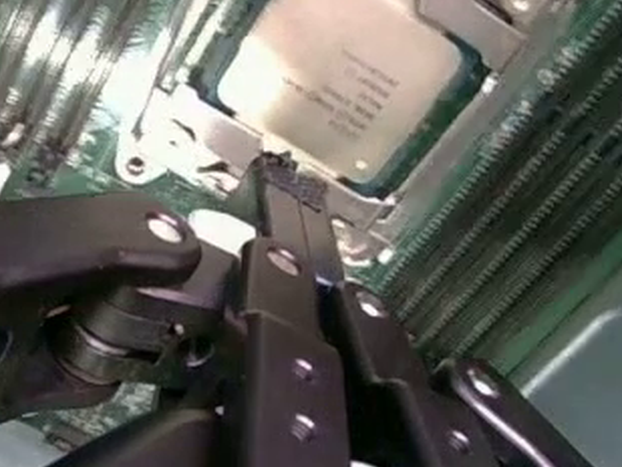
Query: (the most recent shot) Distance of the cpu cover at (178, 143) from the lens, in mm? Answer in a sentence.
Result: The camera is separated from the cpu cover at (178, 143) by 190 millimeters.
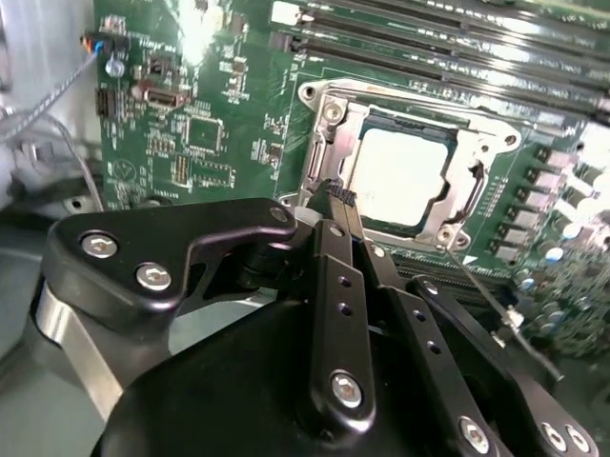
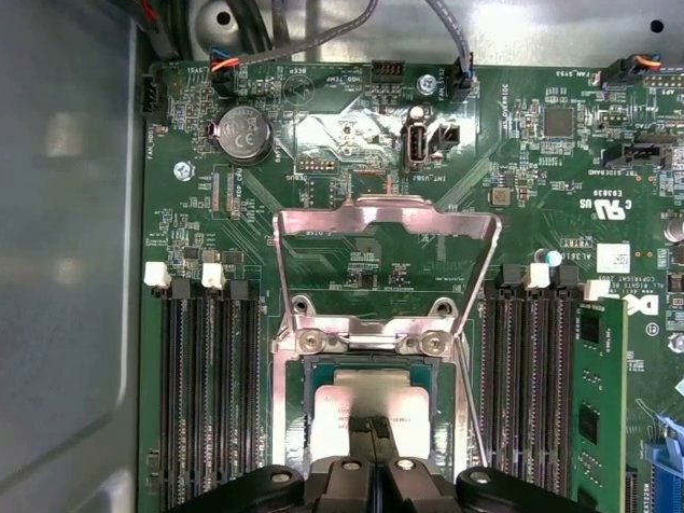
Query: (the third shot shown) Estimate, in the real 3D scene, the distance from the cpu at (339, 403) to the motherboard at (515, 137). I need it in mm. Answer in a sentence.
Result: The segment joining the cpu at (339, 403) and the motherboard at (515, 137) has a length of 123 millimeters.
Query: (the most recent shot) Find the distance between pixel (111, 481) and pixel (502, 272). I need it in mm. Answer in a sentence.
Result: Pixel (502, 272) lies at a distance from pixel (111, 481) of about 160 millimeters.
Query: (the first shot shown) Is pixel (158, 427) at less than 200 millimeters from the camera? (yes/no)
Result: Yes
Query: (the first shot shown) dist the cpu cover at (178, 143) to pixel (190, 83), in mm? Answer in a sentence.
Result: The direct distance between the cpu cover at (178, 143) and pixel (190, 83) works out to 15 millimeters.
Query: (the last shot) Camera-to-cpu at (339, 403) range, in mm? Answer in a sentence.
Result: The cpu at (339, 403) has a depth from the camera of 157 millimeters.
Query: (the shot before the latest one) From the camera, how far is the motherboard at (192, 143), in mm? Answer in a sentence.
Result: Measured from the camera, the motherboard at (192, 143) is 184 millimeters away.
